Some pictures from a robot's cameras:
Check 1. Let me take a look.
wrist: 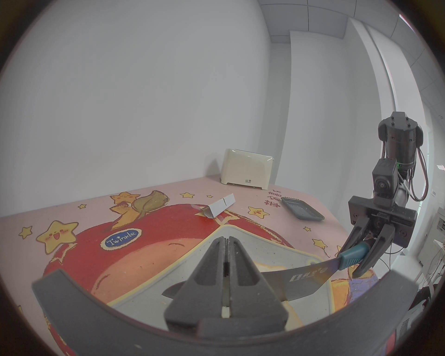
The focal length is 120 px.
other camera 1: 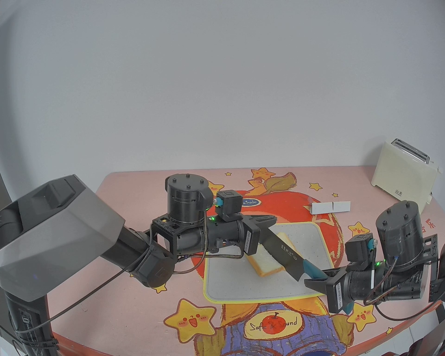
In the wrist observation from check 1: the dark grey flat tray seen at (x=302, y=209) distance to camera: 14.9 inches
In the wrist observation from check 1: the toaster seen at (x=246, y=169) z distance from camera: 21.2 inches
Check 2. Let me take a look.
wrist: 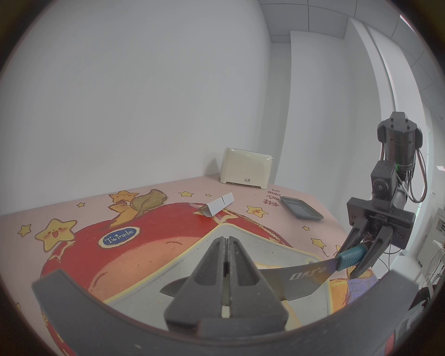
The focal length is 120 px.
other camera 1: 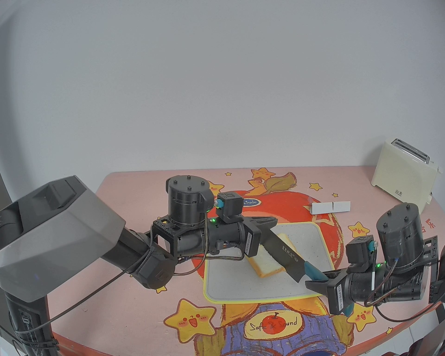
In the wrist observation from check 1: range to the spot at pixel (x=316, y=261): 5.9 inches
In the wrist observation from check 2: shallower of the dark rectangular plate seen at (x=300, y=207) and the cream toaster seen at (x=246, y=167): the dark rectangular plate
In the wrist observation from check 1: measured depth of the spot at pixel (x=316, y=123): 40.8 inches
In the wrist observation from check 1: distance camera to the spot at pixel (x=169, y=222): 8.1 inches
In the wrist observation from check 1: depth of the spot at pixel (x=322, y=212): 14.9 inches
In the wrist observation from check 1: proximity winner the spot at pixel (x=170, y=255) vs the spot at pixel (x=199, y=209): the spot at pixel (x=170, y=255)
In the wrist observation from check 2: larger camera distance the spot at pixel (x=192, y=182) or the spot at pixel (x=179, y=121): the spot at pixel (x=192, y=182)
